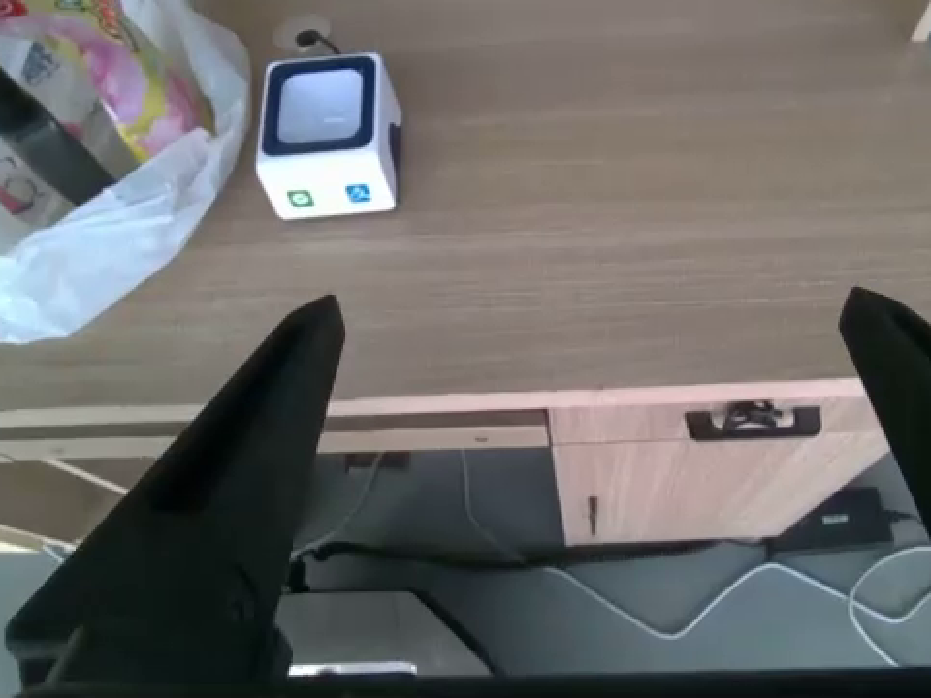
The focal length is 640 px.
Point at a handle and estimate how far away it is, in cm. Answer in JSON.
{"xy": [759, 419], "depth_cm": 49.0}
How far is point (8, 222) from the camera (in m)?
0.487
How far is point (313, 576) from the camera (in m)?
1.021
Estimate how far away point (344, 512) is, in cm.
106.4
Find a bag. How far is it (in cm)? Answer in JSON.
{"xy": [22, 280], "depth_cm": 40.9}
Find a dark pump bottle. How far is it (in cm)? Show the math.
Location: (4, 105)
Opposite edges: (5, 140), (41, 105)
Apparent size = sqrt((41 - 5)^2 + (140 - 105)^2) = 50 px
Real size: about 3.5 cm
Depth = focal length * real size / apparent size = 640 * 3.5 / 50 = 44.8 cm
